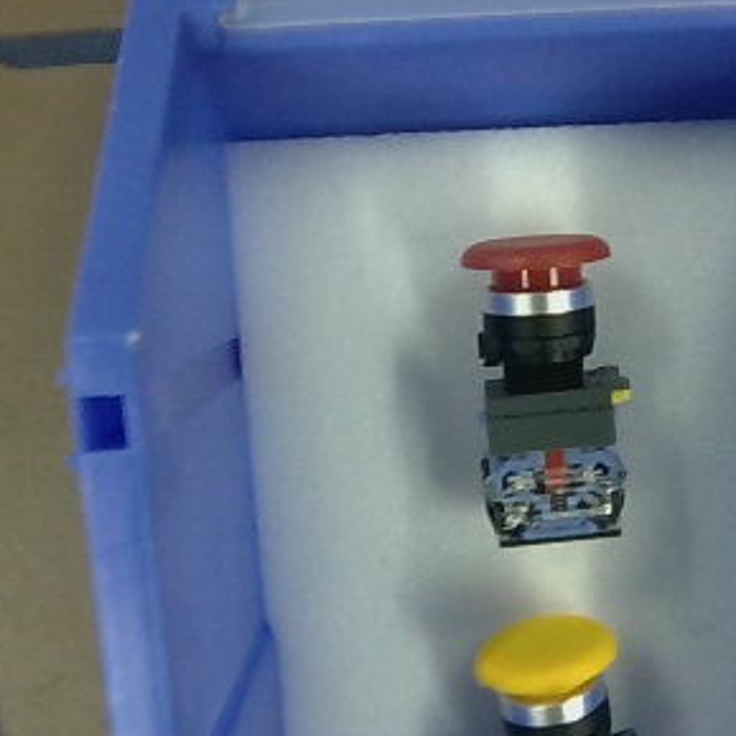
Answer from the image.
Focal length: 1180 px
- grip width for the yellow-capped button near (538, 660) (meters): 0.038
